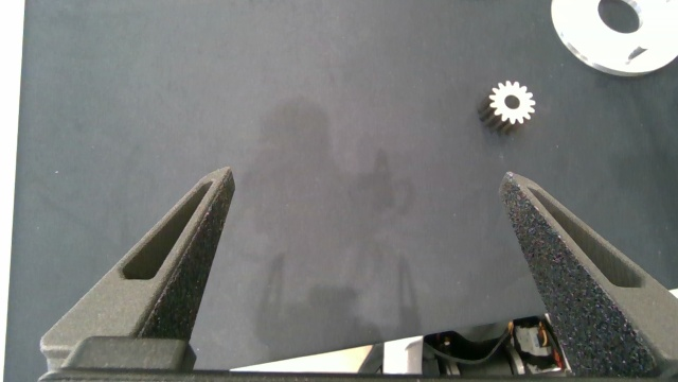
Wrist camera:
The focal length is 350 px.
The gear measures 3.8 cm across.
Seen from the camera, the gear lies at a depth of 30.9 cm.
